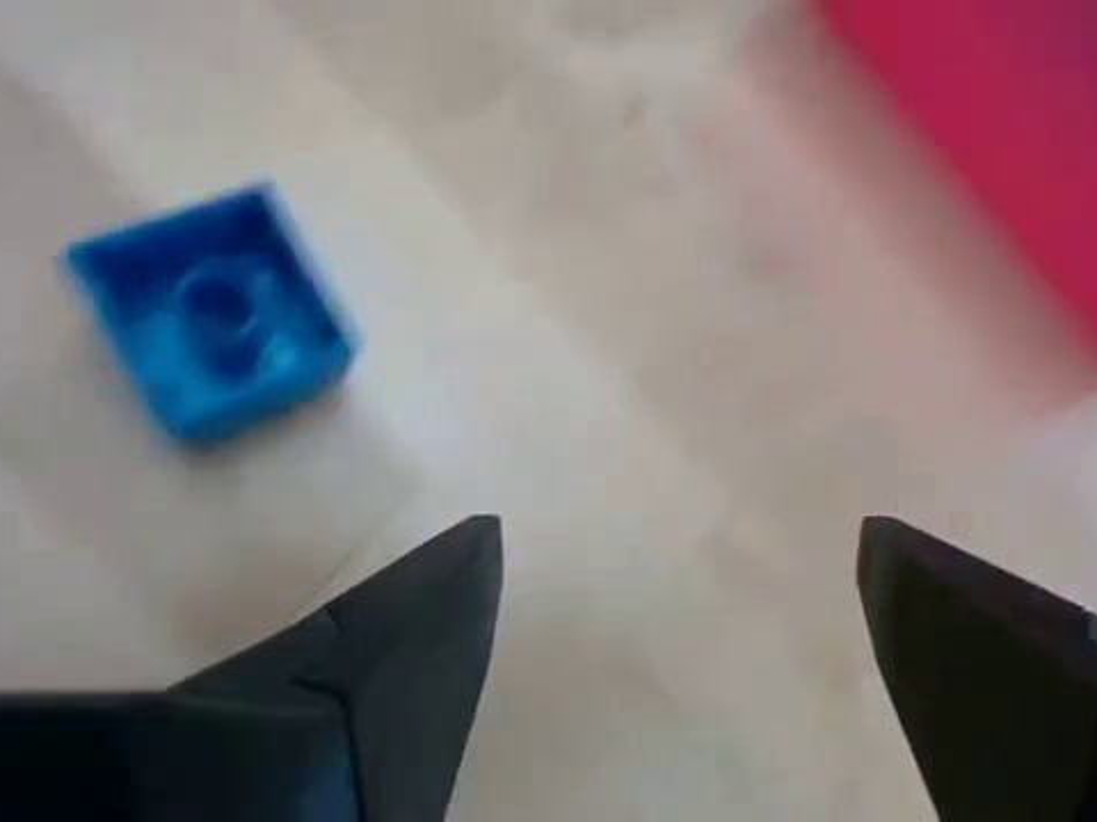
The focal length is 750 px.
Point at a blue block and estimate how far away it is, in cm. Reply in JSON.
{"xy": [227, 329], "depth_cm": 12.0}
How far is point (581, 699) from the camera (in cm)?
14.6
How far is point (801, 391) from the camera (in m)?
0.18
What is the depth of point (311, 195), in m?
0.15
